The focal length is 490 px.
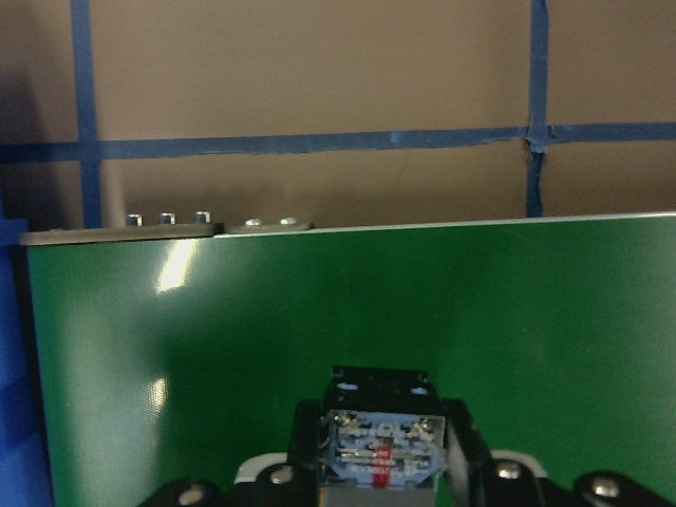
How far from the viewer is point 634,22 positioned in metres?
0.267

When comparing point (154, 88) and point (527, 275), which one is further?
point (154, 88)

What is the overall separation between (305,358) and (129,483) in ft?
0.302

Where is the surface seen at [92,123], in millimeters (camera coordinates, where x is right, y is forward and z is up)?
(-134, 264, 71)

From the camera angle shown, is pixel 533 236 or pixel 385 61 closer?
pixel 533 236

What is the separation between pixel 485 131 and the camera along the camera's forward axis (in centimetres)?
27.0

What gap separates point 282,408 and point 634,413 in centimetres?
15.2

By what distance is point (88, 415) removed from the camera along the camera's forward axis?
0.204 meters

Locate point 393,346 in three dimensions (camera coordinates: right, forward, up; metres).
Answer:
(0.022, 0.206, -0.039)

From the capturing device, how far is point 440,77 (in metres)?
0.267

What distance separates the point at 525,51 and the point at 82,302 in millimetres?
253

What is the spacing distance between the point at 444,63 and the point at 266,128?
10.3cm

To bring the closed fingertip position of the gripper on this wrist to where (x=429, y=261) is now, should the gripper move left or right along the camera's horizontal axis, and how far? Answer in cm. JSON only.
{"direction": "right", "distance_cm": 2.4}

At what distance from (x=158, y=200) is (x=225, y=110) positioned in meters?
0.061

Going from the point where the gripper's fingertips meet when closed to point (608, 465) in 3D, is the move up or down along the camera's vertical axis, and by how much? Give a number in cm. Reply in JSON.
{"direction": "down", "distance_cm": 3.4}

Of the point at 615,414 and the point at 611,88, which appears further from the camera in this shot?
the point at 611,88

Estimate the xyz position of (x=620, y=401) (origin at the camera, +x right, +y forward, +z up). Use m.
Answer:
(0.121, 0.211, -0.063)

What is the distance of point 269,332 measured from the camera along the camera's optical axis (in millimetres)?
204

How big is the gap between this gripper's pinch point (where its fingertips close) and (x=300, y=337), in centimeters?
5.8

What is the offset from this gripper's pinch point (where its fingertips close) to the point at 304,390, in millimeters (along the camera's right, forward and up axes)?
(-28, 46, 1)

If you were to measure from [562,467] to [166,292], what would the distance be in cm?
18.5

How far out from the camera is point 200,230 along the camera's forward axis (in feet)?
0.660

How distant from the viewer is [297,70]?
26.5 centimetres

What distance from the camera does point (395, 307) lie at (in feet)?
0.672

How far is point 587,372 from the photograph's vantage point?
0.689ft
